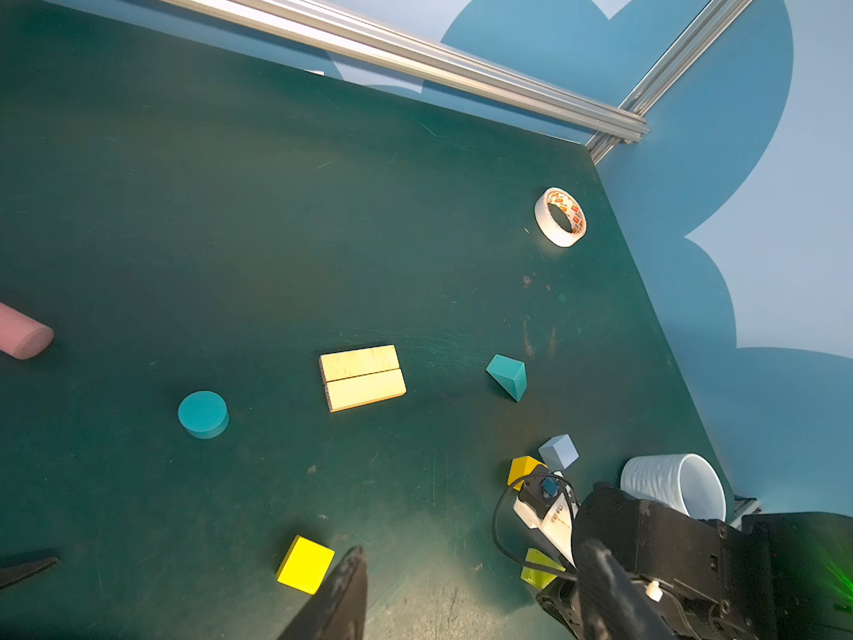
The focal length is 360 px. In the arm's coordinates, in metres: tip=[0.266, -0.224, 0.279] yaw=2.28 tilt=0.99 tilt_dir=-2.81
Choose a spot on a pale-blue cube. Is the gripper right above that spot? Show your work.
Pale-blue cube: at (557, 452)
Going straight down, the gripper lands at: (318, 542)
Error right in the image: about 0.248 m
Error up in the image: about 0.083 m
Image right, in the arm's axes = (cos(yaw), sin(yaw)) = (cos(2.28), sin(2.28)) = (-0.651, 0.759)
Image up, in the arm's axes = (-sin(yaw), cos(yaw)) = (-0.759, -0.651)
Move = error right * image right + error up * image up = 0.248 * (-0.651, 0.759) + 0.083 * (-0.759, -0.651) = (-0.224, 0.134) m
Goal = tip + move = (0.266, -0.224) + (-0.224, 0.134) = (0.042, -0.090) m
Length of the move = sqrt((-0.224)^2 + 0.134^2) = 0.261 m
Lined up (within 0.02 m)? 0.261 >= 0.02, so no
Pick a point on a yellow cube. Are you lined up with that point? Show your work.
Yellow cube: at (308, 558)
Going straight down, the gripper lands at: (318, 542)
Error right in the image: about -0.010 m
Error up in the image: about -0.010 m
Image right, in the arm's axes = (cos(yaw), sin(yaw)) = (cos(2.28), sin(2.28)) = (-0.651, 0.759)
Image up, in the arm's axes = (-sin(yaw), cos(yaw)) = (-0.759, -0.651)
Move = error right * image right + error up * image up = -0.010 * (-0.651, 0.759) + (-0.010) * (-0.759, -0.651) = (0.014, -0.001) m
Goal = tip + move = (0.266, -0.224) + (0.014, -0.001) = (0.280, -0.225) m
Length of the move = sqrt(0.014^2 + (-0.001)^2) = 0.014 m
Lined up (within 0.02 m)? 0.014 < 0.02, so yes
